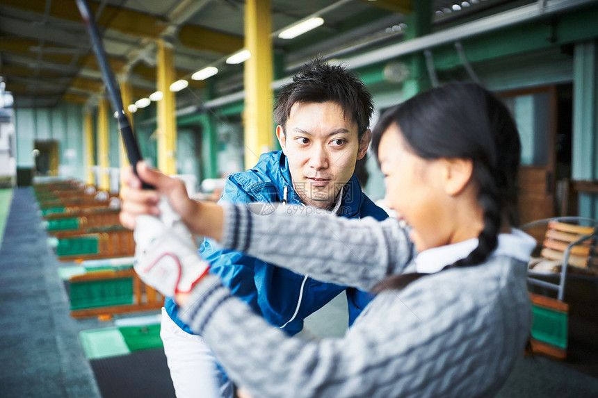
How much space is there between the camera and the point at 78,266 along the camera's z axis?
14.5 feet

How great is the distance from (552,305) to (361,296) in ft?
6.08

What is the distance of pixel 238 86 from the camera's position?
393 centimetres

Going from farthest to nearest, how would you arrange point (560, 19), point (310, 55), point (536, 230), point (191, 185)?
1. point (191, 185)
2. point (536, 230)
3. point (560, 19)
4. point (310, 55)

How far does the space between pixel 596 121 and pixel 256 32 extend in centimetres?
326

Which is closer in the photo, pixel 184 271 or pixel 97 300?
pixel 184 271

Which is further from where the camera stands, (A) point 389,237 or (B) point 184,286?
(A) point 389,237

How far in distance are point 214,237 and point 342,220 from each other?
21 cm

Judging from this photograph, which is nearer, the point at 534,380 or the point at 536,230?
the point at 534,380

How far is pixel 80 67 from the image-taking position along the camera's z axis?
2117 millimetres

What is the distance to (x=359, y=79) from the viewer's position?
0.94 meters

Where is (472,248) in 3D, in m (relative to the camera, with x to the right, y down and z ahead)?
(0.20, 0.06, 0.48)

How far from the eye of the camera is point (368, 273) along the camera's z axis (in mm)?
632

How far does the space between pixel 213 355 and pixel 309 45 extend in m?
1.27

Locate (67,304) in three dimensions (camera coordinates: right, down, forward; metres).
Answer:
(-1.81, 0.83, 3.24)

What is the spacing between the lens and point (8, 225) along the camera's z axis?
7402 millimetres

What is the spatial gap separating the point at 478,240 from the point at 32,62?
6942 mm

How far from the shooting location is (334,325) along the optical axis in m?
2.61

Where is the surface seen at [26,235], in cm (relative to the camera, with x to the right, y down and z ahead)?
(-422, 56, 639)

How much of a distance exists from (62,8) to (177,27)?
1.04m

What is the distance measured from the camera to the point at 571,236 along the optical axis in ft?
9.76

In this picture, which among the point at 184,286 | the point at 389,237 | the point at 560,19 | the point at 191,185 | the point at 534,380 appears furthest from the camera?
the point at 191,185

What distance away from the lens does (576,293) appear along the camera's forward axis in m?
3.31
